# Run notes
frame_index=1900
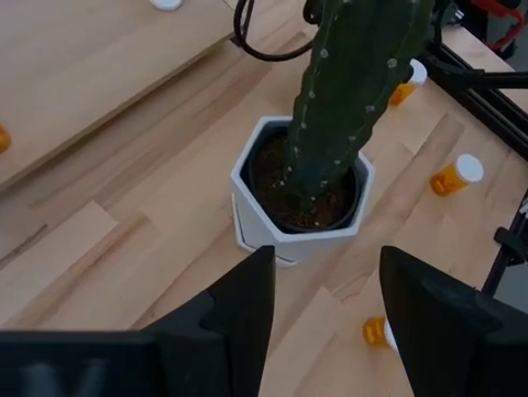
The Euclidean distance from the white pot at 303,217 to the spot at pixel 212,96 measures 10.5 inches.
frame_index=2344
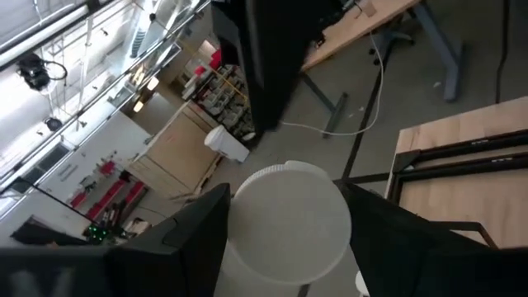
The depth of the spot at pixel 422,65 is 91.7 inches.
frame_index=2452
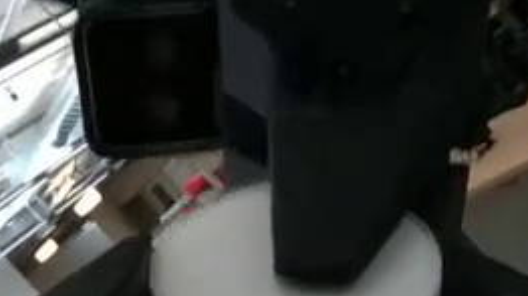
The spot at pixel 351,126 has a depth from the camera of 4.8 inches.
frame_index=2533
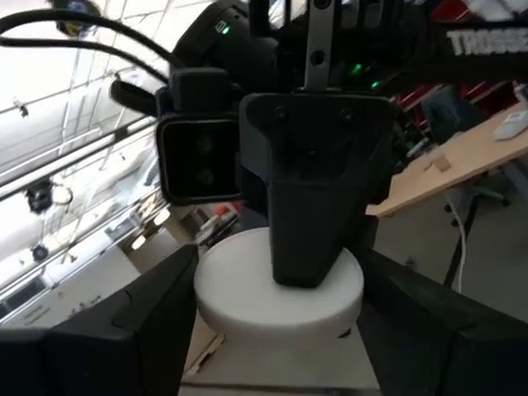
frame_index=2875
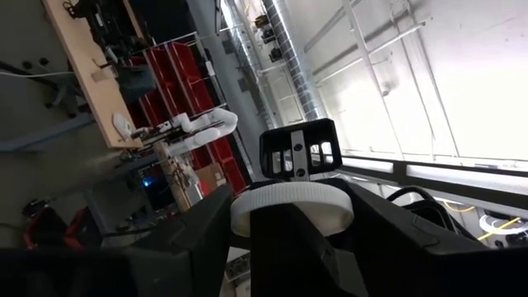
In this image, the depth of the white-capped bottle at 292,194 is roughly 3.4 inches.
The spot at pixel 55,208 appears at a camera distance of 74.6 inches.
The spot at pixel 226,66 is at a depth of 190.0 inches.
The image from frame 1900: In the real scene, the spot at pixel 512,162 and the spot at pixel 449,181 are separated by 8.0 inches, point to point.
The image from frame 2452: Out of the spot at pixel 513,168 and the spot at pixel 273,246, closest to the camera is the spot at pixel 273,246.
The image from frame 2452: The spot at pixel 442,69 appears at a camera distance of 5.2 inches.
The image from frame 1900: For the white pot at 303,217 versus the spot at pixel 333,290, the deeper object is the spot at pixel 333,290.
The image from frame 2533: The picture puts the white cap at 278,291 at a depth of 3.5 inches.
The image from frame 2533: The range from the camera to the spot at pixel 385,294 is 3.3 inches.
